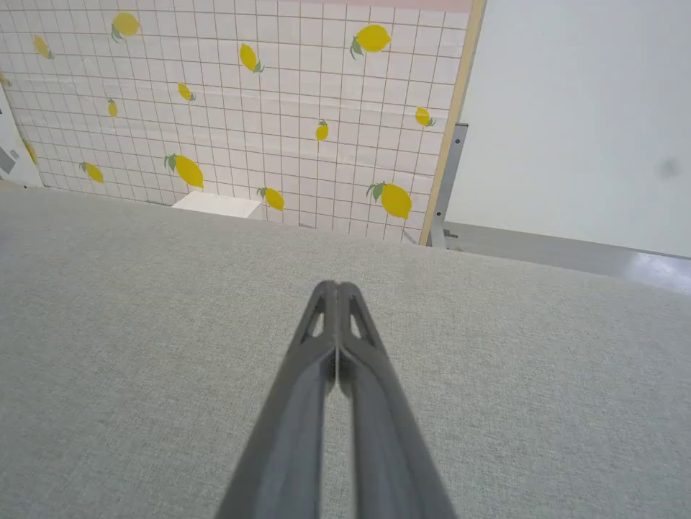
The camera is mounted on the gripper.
### depth of the surface at (684,443)
In cm, please.
25.4

### Is the surface at (21,253) set back farther from the camera than the surface at (121,326)? Answer yes or no.
Yes

### Give me the depth of the surface at (560,253). In cm, please.
109.9

### Relative to the camera, is the surface at (228,452) nearer than the surface at (389,244)? Answer yes or no.
Yes

